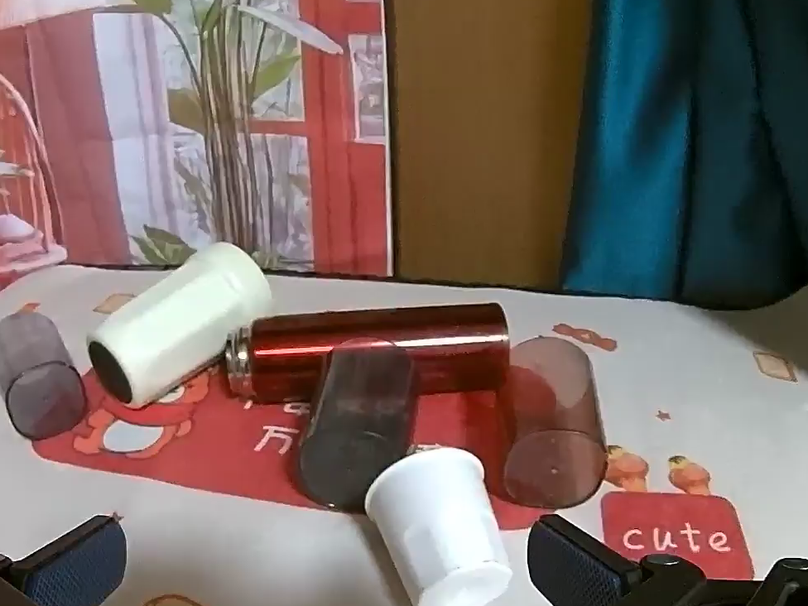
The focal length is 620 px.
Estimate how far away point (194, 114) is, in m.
0.777
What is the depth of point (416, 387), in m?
0.387
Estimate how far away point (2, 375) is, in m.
0.417
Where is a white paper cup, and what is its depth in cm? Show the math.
Position in the image: (431, 511)
Opposite edges: (393, 557), (491, 508)
Span in the image = √((491 − 393)² + (557 − 508)²) = 110 px
True span ≈ 5.3 cm
Distance from the camera = focal length × true span ÷ span in the image = 620 × 5.3 ÷ 110 = 29.9 cm
